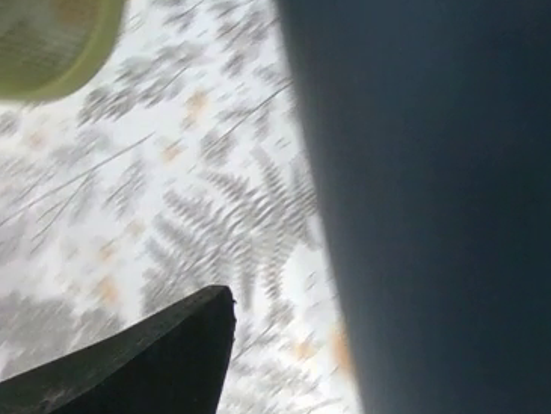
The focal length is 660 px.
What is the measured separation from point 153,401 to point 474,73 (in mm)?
147

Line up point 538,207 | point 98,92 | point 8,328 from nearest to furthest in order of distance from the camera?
1. point 538,207
2. point 98,92
3. point 8,328

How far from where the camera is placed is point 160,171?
0.476 meters

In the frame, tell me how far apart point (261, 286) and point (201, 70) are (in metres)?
0.150

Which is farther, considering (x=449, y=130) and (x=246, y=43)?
(x=246, y=43)

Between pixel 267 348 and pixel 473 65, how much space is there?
0.290 metres

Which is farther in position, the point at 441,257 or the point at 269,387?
the point at 269,387

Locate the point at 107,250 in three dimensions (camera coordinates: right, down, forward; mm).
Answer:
(-114, 31, 497)

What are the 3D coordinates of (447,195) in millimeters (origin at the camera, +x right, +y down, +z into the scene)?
(58, -4, 212)

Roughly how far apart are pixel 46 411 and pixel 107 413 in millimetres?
14

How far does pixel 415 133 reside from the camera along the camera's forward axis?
0.712 feet

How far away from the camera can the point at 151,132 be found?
477mm

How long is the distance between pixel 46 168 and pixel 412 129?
1.186 ft

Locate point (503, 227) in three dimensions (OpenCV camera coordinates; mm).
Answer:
(74, 7, 203)

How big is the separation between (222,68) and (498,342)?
0.987 feet

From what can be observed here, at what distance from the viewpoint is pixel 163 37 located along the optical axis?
46.9 cm

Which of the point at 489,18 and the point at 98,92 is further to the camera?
the point at 98,92

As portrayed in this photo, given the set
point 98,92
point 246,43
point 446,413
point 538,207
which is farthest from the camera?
point 98,92

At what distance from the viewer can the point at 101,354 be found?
11.0 cm

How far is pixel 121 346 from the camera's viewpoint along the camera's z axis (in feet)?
0.370

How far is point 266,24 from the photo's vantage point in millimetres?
437

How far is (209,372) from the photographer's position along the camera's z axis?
0.461 ft

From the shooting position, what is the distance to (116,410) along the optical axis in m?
0.101
